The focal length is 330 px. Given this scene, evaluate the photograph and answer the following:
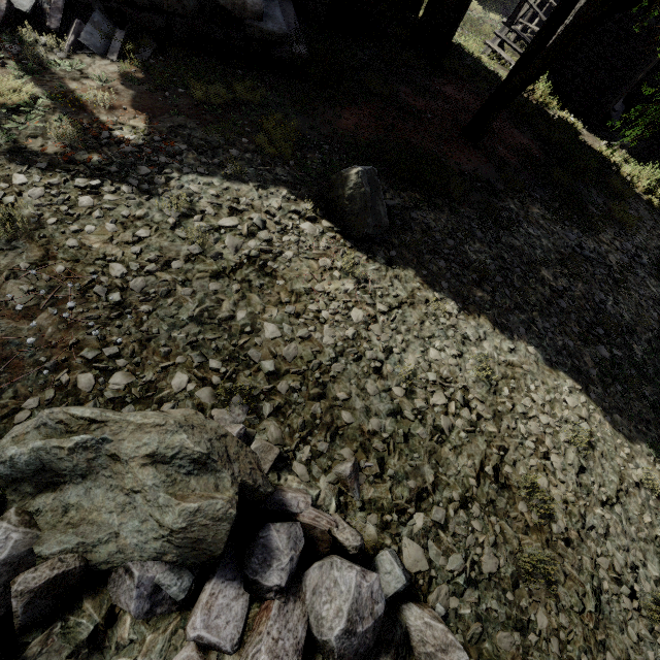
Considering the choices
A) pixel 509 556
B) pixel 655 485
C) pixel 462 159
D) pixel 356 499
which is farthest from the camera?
pixel 462 159

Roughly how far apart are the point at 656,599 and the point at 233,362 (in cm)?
566

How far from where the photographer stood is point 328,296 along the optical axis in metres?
4.50

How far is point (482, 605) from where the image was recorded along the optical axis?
10.5 ft

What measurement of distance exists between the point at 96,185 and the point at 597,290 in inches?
362

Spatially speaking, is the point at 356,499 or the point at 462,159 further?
the point at 462,159

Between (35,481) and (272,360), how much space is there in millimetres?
2116

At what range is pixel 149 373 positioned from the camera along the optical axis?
3254 millimetres

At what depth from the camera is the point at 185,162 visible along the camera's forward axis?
496cm

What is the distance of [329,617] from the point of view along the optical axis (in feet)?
7.53

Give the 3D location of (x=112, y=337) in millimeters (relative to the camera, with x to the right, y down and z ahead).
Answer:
(-2194, 78, 3336)

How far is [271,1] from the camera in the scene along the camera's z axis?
275 inches

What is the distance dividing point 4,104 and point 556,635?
29.9 feet

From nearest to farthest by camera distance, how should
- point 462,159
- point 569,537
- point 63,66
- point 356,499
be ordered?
1. point 356,499
2. point 569,537
3. point 63,66
4. point 462,159

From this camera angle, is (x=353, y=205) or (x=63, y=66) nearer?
(x=353, y=205)

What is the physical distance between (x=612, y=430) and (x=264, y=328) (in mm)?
5471

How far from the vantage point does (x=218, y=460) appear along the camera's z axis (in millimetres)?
2299

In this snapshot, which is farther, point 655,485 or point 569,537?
point 655,485

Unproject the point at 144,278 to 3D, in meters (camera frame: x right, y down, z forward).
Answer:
(-2.11, -0.58, 3.77)

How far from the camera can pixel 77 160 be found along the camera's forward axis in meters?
4.37

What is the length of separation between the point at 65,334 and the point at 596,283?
30.6 ft

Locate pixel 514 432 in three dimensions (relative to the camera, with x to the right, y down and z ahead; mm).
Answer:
(2451, 1366, 4395)

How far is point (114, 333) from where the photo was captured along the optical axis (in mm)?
3373
